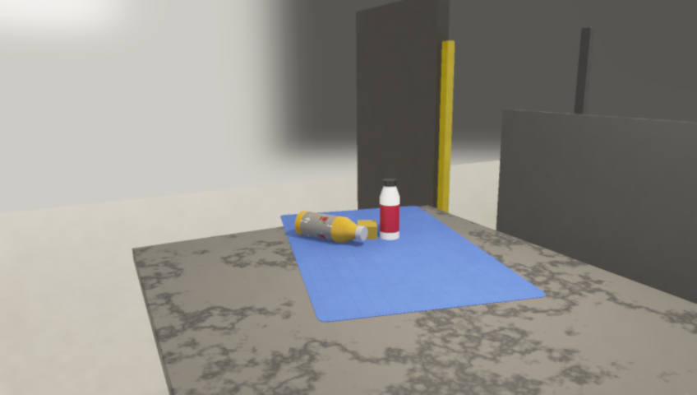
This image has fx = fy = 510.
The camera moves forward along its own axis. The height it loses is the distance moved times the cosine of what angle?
About 77 deg
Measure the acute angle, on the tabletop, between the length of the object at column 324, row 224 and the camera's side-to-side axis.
About 32 deg
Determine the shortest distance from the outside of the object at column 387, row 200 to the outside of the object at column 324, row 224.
About 5.0 cm
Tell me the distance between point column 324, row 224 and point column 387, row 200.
About 14.6 cm
